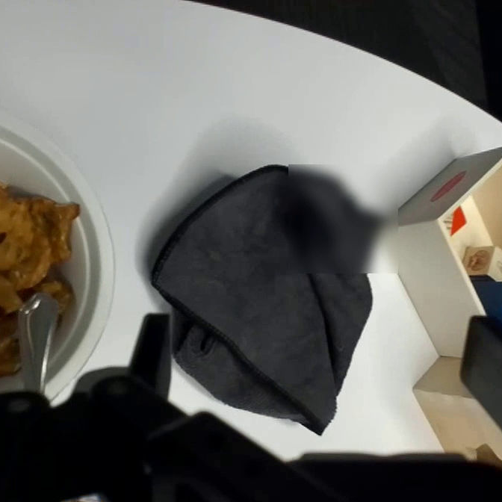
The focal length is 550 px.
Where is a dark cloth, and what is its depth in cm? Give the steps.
Pixel: (259, 279)
Opposite edges: (223, 401), (303, 171)
Size in the image = √((303 - 223)² + (401 - 171)²) = 244 px
True size ≈ 15.3 cm
Distance from the camera = focal length · true size / size in the image = 550 · 15.3 / 244 = 34.5 cm
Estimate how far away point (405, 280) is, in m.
0.461
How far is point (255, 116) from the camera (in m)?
0.400
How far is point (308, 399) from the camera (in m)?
0.356
